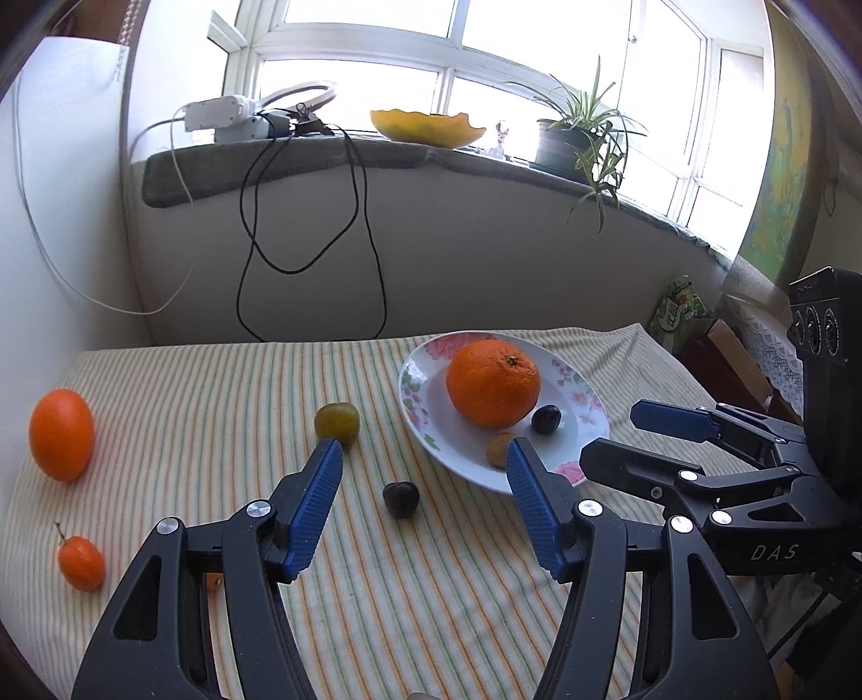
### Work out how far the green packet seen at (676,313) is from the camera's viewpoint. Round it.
0.69 m

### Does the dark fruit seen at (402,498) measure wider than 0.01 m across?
yes

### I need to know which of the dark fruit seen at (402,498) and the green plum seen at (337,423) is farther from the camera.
the green plum

